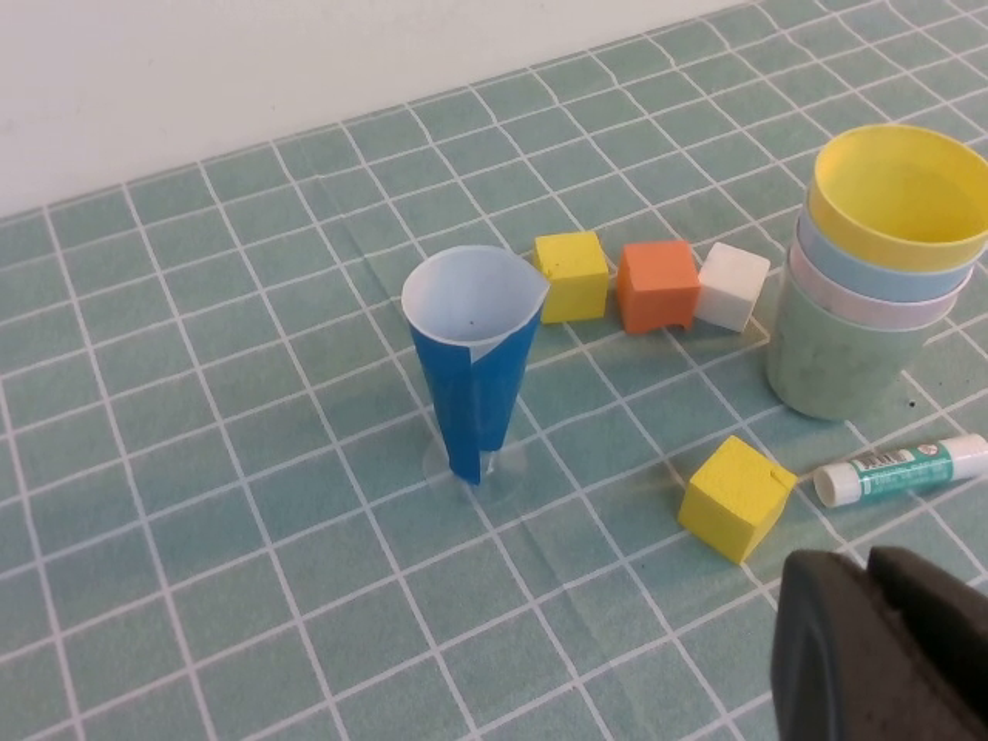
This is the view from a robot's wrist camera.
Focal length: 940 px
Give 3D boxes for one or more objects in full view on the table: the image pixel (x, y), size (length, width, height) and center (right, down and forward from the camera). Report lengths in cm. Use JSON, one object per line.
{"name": "yellow cube", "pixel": [738, 494], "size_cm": [3.8, 3.7, 3.6], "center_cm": [11.0, 6.3, 42.8]}
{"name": "green cup", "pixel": [822, 365], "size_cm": [6.5, 2.1, 8.1], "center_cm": [15.7, 0.1, 45.0]}
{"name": "orange cube", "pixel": [658, 286], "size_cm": [3.9, 3.3, 3.8], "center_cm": [8.6, -4.2, 51.1]}
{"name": "white cube", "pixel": [732, 278], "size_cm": [3.5, 3.2, 3.0], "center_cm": [12.8, -4.2, 51.8]}

